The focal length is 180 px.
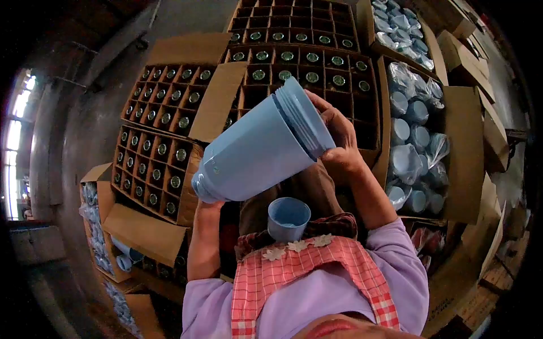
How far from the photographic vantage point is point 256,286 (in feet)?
0.74

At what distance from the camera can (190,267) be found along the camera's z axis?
323 millimetres

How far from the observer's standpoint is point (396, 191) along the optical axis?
0.52m

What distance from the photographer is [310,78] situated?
0.62m

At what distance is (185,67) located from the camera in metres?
0.69

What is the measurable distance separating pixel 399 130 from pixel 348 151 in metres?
0.50

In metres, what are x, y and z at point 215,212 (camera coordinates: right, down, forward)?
(-0.117, 0.090, 0.365)

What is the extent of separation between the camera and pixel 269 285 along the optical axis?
0.22 metres

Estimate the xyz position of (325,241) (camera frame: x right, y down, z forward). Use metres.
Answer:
(0.105, 0.131, 0.293)

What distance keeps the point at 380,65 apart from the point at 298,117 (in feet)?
2.23

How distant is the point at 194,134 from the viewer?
65.3 cm

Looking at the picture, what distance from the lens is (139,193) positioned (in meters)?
0.70

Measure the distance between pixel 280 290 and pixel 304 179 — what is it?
0.26 metres

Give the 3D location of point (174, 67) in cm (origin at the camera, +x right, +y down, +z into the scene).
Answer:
(-49.0, -53.7, 69.6)

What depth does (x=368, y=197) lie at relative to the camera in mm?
308
